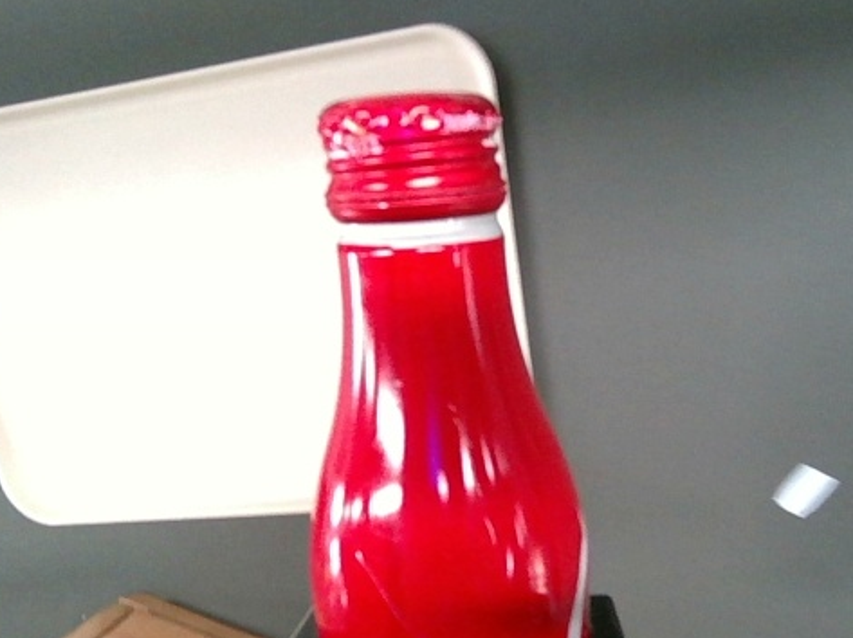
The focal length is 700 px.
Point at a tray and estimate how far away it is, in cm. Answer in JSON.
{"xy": [170, 336], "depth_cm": 42.4}
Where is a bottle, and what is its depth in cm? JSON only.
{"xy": [442, 518], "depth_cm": 10.7}
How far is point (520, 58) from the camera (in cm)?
35.3
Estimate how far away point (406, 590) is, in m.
0.11
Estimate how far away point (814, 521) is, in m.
0.39
